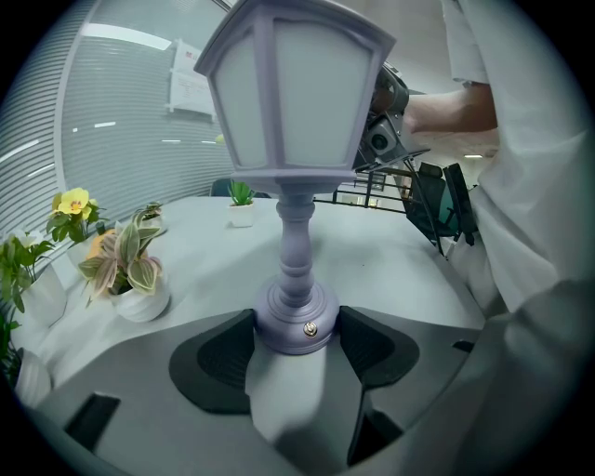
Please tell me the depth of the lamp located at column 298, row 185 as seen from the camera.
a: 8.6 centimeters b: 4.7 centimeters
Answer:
b
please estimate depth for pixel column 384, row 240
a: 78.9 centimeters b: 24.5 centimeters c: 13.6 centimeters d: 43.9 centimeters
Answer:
b
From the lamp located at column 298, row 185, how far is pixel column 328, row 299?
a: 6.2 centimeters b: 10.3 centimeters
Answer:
b
